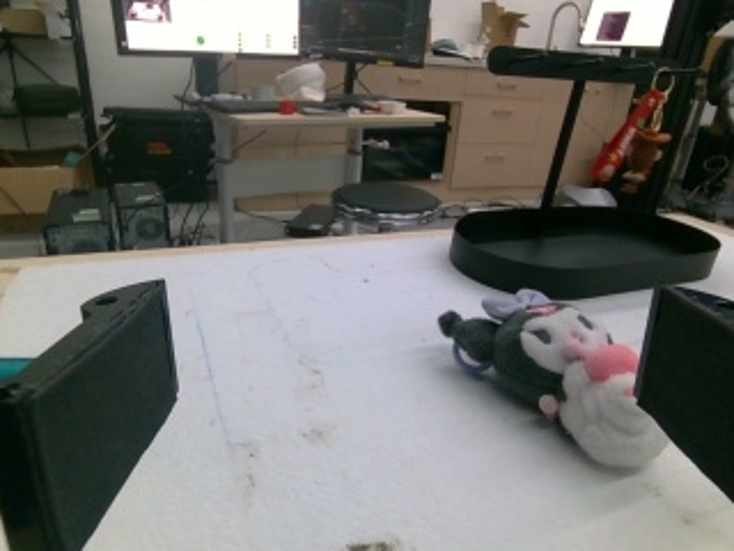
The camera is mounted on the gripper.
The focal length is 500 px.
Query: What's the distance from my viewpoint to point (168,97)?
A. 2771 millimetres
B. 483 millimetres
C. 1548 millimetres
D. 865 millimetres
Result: A.
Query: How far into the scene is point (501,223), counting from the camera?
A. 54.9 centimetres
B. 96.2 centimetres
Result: A.
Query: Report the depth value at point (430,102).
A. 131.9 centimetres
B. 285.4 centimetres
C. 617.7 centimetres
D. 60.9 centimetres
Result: B.
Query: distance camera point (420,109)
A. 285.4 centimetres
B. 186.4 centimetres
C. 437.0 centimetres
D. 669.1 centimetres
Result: A.
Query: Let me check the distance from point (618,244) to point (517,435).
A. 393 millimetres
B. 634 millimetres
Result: A.
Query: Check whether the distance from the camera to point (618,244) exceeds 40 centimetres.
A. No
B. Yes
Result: B.
